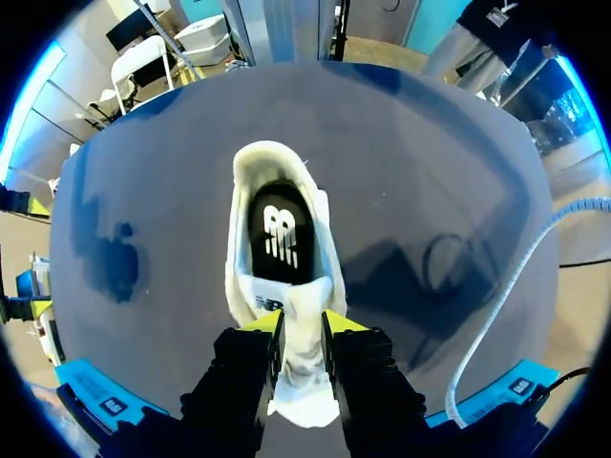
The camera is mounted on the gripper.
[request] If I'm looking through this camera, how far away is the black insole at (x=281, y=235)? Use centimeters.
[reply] 15.0
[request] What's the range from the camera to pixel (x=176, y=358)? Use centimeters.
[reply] 20.9
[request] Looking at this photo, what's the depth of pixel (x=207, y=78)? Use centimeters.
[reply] 27.6
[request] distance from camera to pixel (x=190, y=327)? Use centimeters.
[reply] 21.6
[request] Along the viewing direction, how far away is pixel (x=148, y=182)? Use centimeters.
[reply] 24.8
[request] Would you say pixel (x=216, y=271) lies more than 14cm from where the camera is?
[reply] yep
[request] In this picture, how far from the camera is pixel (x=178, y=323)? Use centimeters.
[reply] 21.7
